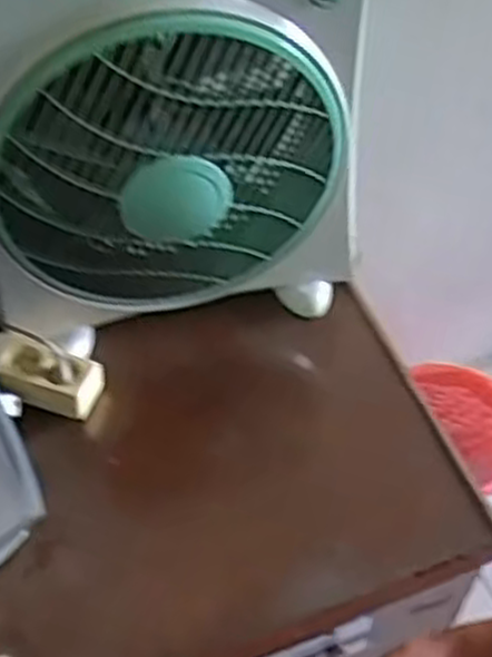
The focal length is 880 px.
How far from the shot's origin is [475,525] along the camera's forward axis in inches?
33.26

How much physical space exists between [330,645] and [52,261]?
0.472 meters

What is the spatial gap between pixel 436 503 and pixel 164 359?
33.7 centimetres

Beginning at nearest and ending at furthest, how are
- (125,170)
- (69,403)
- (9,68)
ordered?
1. (9,68)
2. (125,170)
3. (69,403)

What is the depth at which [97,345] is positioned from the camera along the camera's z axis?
0.972 m

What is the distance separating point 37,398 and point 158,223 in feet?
0.780

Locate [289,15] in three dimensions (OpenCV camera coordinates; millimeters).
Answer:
(37, -258, 751)

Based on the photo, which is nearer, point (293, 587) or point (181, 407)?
point (293, 587)

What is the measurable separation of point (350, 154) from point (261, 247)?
0.129 meters

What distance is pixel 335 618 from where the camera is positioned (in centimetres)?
81.4

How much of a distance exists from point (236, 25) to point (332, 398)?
43.5 cm

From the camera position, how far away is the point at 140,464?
3.013 feet

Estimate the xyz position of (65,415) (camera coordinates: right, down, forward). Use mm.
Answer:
(-191, 93, 926)

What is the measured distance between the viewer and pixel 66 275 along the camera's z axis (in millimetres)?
885

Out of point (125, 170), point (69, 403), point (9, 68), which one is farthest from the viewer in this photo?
point (69, 403)

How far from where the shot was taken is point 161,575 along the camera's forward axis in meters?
0.864

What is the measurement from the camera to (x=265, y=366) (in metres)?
1.016

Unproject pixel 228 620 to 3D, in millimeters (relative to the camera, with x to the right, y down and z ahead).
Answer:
(-17, 285, 836)

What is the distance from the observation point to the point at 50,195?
954mm

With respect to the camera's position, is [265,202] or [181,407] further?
[181,407]

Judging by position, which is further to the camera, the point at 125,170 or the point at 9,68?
the point at 125,170

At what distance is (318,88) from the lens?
0.807 m

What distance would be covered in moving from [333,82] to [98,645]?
566 millimetres
